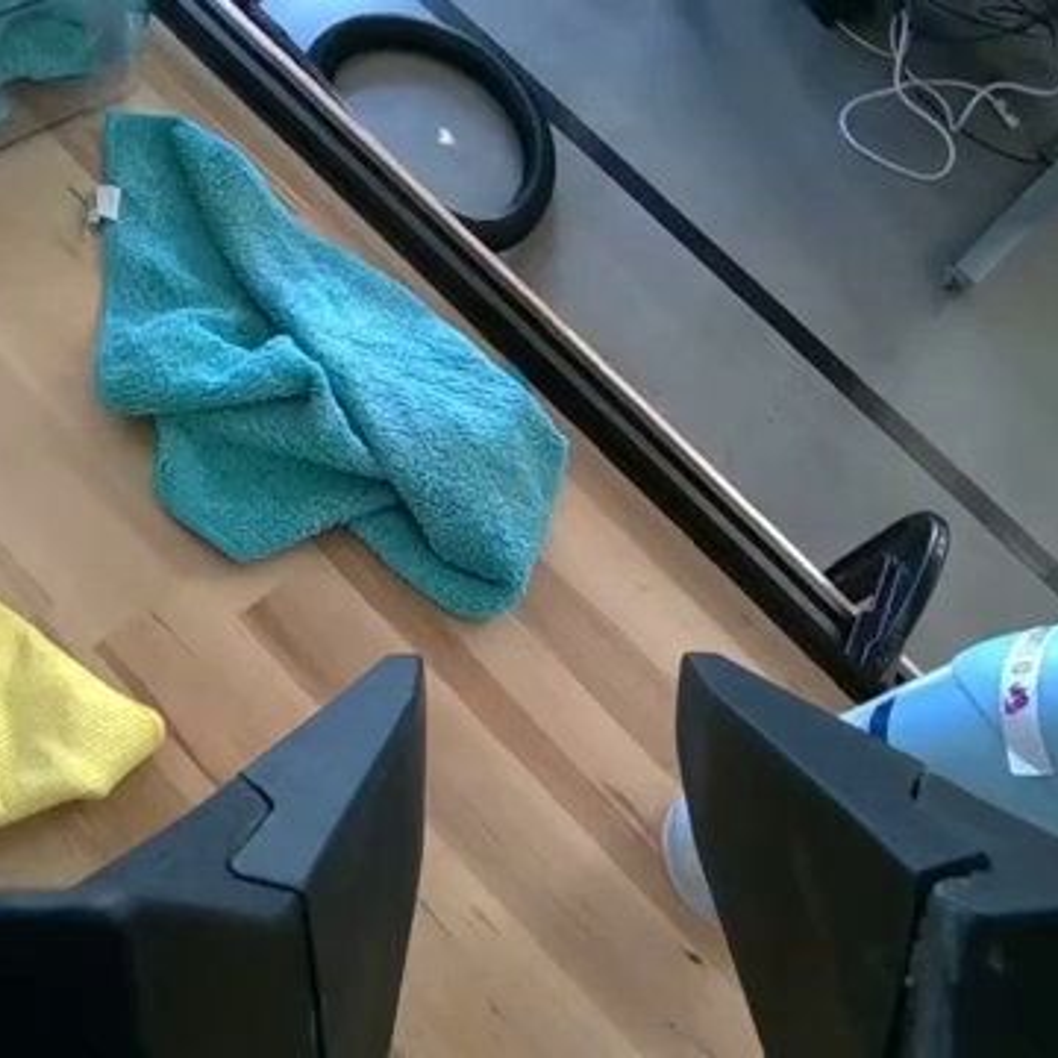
Q1. Looking at this picture, how long is the teal-blue microfiber towel at pixel (345, 421)? No need to be exact.
A1. 9 inches.

